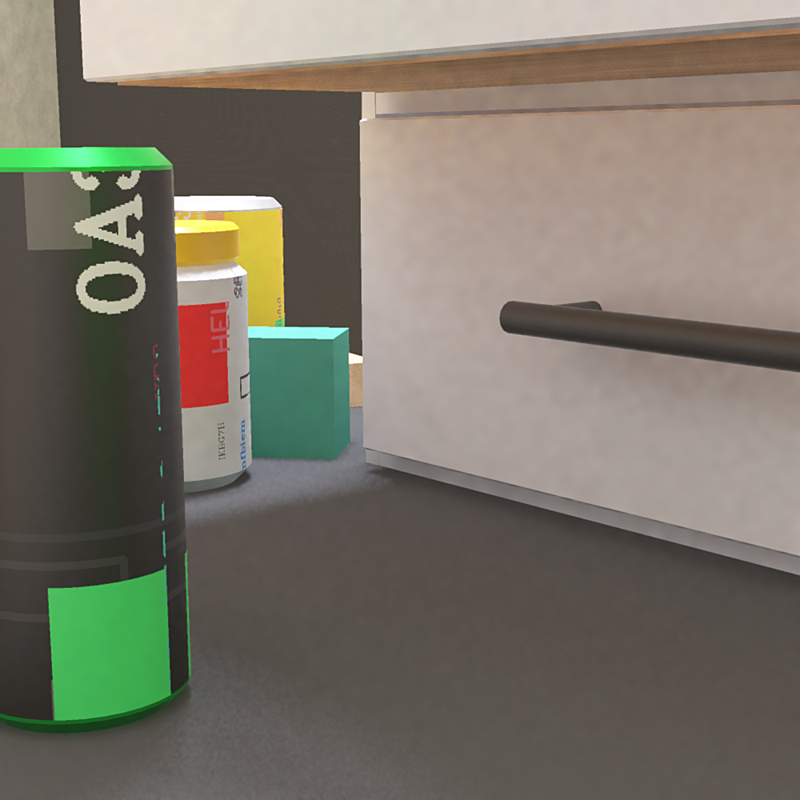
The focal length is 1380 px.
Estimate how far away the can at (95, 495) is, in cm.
31.5
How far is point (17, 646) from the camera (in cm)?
31.5
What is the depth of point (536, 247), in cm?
49.0
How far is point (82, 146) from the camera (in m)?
4.59
